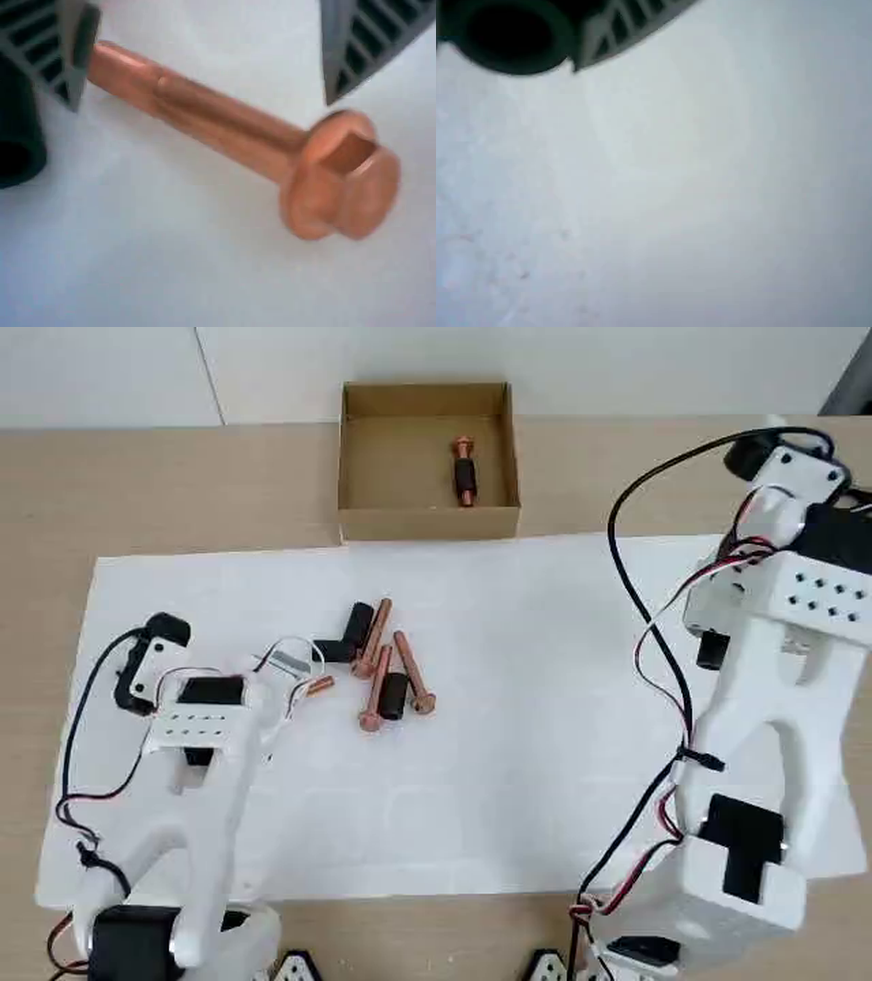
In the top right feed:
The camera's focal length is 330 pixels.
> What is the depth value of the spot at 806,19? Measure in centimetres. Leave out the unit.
21.7
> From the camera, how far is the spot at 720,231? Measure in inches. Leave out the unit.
10.1
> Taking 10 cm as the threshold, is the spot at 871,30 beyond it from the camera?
yes
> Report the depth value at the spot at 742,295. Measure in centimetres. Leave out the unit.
27.0
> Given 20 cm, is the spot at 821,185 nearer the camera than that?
no
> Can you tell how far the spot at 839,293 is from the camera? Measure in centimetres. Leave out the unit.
26.6
